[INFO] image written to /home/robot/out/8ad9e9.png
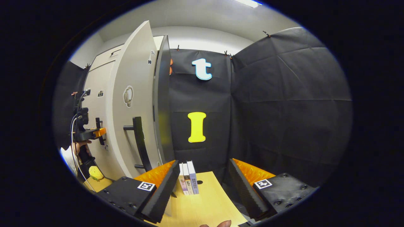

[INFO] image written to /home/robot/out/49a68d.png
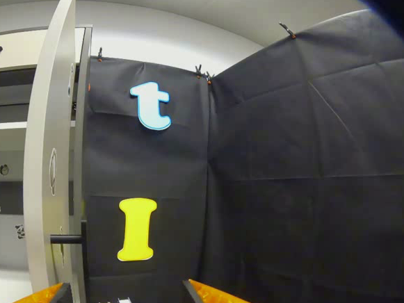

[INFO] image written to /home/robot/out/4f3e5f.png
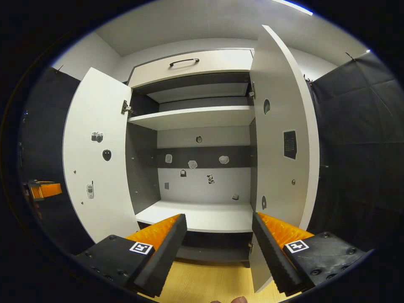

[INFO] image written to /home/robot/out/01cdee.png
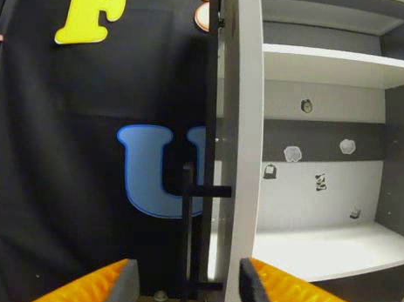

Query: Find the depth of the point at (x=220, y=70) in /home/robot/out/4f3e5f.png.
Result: ~17.8 cm
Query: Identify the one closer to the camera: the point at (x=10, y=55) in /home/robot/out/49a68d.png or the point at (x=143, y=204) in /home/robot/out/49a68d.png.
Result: the point at (x=10, y=55) in /home/robot/out/49a68d.png
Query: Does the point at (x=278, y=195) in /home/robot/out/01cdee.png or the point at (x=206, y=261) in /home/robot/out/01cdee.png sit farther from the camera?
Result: the point at (x=278, y=195) in /home/robot/out/01cdee.png
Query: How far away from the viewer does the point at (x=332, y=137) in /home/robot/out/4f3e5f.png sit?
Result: ~32.5 cm
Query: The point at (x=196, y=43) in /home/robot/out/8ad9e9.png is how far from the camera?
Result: ~53.5 cm
